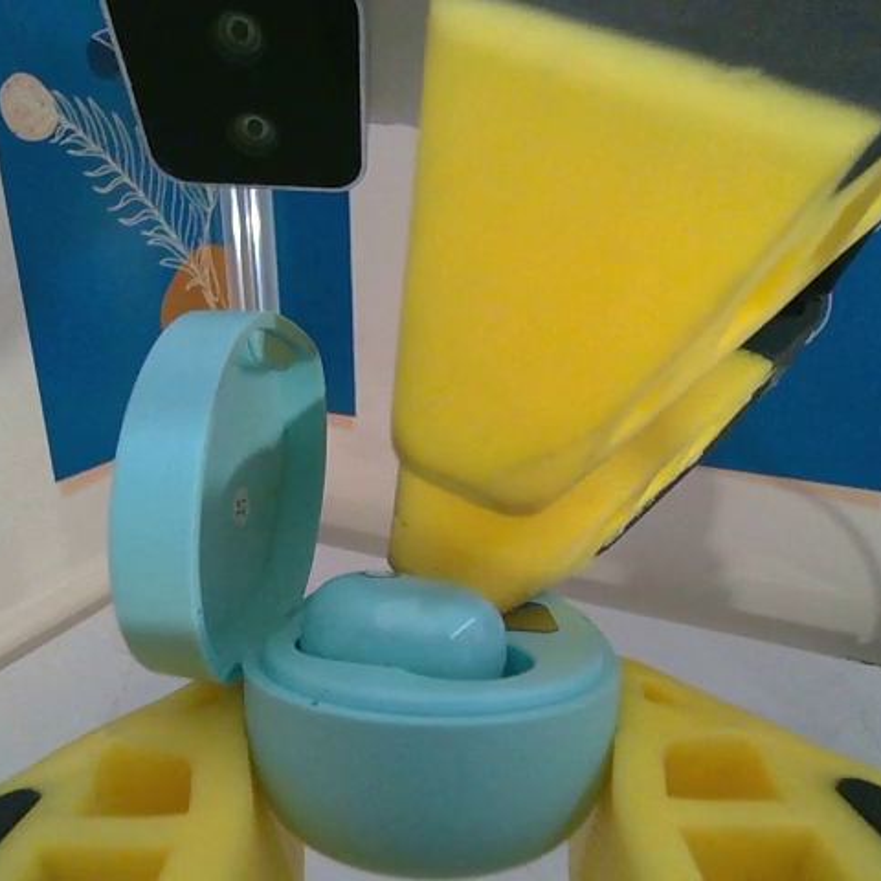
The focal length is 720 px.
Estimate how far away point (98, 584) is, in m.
0.695
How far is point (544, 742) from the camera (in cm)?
6.2
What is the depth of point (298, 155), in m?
0.133
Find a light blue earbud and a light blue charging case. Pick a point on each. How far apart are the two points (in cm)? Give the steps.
Light blue earbud: pixel (397, 634), depth: about 6.7 cm
Light blue charging case: pixel (424, 755), depth: about 5.9 cm
Gap across the image: about 0.8 cm
Depth gap = 6.7 - 5.9 = 0.8 cm
Distance = sqrt(gap across the image^2 + depth gap^2) = sqrt(0.8^2 + 0.8^2) = 1.1 cm
